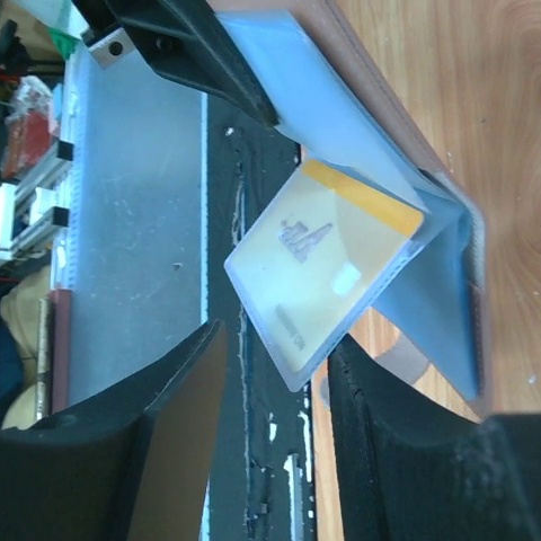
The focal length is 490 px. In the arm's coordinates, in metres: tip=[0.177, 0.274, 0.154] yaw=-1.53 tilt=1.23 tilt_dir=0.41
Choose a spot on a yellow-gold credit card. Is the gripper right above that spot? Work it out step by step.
Yellow-gold credit card: pixel (318, 258)
Going straight down, the gripper lands at: (272, 331)
Offset right in the picture: about 0.013 m
Offset up in the picture: about 0.021 m
Picture right, in the arm's axes = (cos(yaw), sin(yaw)) = (cos(-1.53), sin(-1.53)) = (0.041, -0.999)
Picture up, in the arm's axes = (-sin(yaw), cos(yaw)) = (0.999, 0.041)
Move = offset right * picture right + offset up * picture up = 0.013 * (0.041, -0.999) + 0.021 * (0.999, 0.041) = (0.022, -0.012) m
Target = tip + move = (0.177, 0.274) + (0.022, -0.012) = (0.199, 0.262) m
Distance to move = sqrt(0.022^2 + (-0.012)^2) = 0.025 m
Lined up (within 0.02 m)? 0.025 >= 0.02, so no
